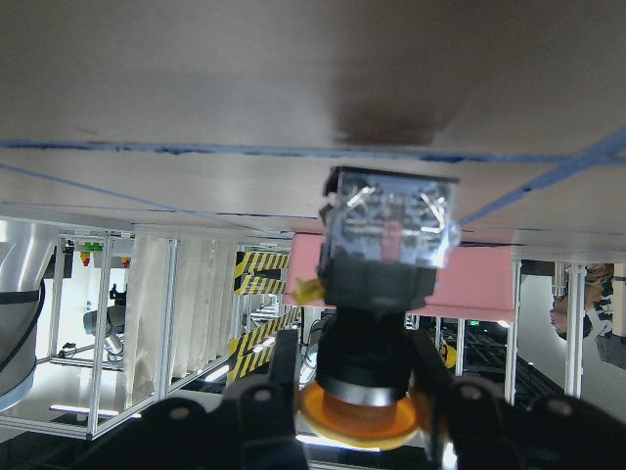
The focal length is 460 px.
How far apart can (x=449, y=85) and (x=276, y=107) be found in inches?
1.58

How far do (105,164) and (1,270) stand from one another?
456 mm

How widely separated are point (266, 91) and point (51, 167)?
0.161m

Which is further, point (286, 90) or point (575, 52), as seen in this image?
point (286, 90)

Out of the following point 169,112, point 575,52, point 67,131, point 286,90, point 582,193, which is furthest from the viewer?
point 582,193

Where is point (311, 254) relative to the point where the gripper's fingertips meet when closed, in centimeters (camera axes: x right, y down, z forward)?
(-2.5, -1.0, 48.1)

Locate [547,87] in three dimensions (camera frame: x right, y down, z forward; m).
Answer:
(0.042, -0.027, 0.085)

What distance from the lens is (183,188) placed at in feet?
0.836

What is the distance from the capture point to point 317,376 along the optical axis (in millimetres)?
140

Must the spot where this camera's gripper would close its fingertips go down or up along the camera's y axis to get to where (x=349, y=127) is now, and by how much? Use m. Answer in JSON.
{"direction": "up", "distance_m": 0.066}

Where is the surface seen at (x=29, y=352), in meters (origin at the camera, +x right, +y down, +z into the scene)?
(-0.373, 0.152, 0.584)

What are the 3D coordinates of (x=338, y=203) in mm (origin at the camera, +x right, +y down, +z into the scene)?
(5, -9, 130)

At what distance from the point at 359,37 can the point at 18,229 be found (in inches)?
23.58

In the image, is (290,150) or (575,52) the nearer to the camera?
(575,52)

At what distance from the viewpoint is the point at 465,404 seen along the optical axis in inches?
4.01

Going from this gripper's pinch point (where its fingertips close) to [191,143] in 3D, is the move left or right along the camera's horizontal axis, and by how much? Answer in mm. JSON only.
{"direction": "left", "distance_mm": 53}

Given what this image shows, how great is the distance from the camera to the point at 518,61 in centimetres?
7.6

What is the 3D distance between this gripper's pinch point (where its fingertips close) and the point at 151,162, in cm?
10.6

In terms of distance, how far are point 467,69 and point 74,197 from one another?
0.337 meters

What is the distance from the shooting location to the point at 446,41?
71 mm

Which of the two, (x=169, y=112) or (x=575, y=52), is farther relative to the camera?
(x=169, y=112)

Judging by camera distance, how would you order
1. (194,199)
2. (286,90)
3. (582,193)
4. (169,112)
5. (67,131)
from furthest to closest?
(194,199), (582,193), (67,131), (169,112), (286,90)

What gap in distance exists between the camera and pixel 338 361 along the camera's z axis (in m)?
0.134

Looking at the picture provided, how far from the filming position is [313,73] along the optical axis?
0.087 meters

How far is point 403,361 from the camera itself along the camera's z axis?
5.36 inches

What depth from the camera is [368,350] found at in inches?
5.30

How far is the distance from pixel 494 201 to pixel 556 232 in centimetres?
19.5
